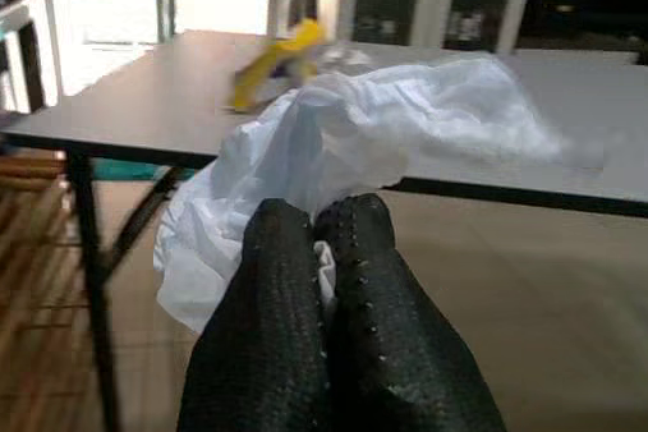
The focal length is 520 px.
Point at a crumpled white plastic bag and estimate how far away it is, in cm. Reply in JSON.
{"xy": [380, 143], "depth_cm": 9.9}
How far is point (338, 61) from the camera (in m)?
0.706
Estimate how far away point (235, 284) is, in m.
0.069
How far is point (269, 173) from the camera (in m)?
0.111
